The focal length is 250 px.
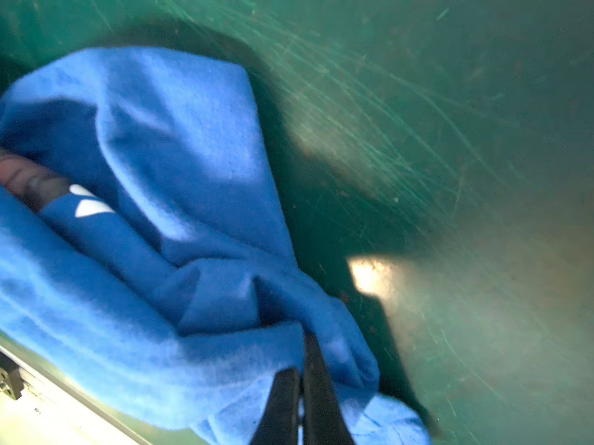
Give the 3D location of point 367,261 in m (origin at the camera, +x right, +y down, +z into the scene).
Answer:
(0.030, 0.015, 0.109)

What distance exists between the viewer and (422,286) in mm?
105

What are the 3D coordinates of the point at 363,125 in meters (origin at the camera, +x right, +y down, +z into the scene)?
(0.023, -0.032, 0.087)

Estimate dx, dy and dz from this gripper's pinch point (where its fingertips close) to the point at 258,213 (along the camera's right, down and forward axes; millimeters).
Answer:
(-14, -50, 9)

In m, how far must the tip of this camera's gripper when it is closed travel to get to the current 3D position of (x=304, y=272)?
0.035

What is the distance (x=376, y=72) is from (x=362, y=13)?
0.016m

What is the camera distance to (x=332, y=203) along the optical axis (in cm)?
10.3

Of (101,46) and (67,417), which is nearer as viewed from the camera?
(101,46)

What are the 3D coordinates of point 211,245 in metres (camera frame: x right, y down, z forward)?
(-0.035, 0.009, 0.103)

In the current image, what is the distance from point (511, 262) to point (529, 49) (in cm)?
6.4

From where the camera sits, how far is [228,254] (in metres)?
0.104

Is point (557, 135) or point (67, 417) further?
point (67, 417)

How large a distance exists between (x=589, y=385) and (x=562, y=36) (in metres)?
0.119

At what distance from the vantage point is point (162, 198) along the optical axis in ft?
0.319

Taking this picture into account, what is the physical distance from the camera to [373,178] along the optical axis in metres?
0.094

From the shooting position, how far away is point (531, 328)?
9.8 centimetres

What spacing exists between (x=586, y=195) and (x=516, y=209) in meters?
0.017

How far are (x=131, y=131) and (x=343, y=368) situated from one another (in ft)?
0.408

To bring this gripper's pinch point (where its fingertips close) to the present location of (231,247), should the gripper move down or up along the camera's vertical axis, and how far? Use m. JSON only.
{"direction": "up", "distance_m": 0.036}

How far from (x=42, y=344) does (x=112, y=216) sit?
4.9 centimetres

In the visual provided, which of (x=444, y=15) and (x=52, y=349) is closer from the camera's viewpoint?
(x=444, y=15)

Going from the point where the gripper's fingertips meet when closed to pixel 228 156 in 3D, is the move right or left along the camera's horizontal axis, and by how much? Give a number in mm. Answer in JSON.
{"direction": "left", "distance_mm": 25}

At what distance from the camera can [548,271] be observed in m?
0.088

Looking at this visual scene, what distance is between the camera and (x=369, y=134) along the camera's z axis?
0.088 meters

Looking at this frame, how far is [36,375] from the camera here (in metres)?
0.305

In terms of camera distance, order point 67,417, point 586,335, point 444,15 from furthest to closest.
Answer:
point 67,417
point 586,335
point 444,15

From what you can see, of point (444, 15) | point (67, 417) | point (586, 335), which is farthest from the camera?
point (67, 417)
